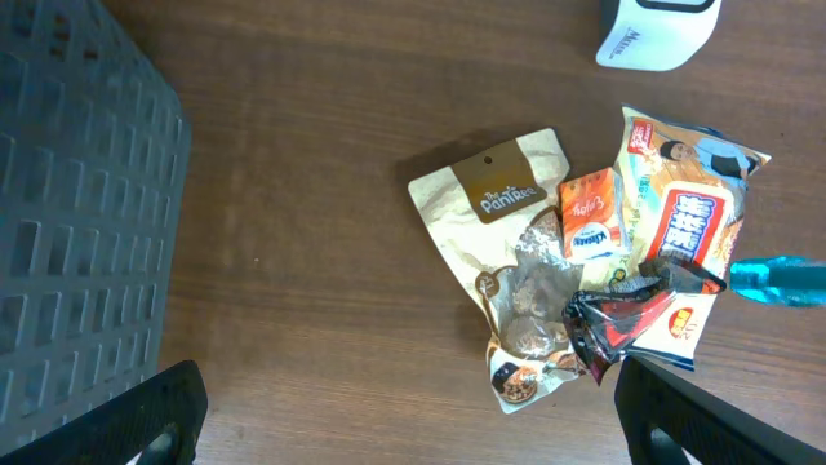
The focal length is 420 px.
<question>Which gripper-frame move puts the fingers right at the dark grey basket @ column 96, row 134 in centimetres? Return JSON. Count right and up and forward as positive.</question>
<answer>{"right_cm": -19.5, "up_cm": 1.4, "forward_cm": 18.4}</answer>
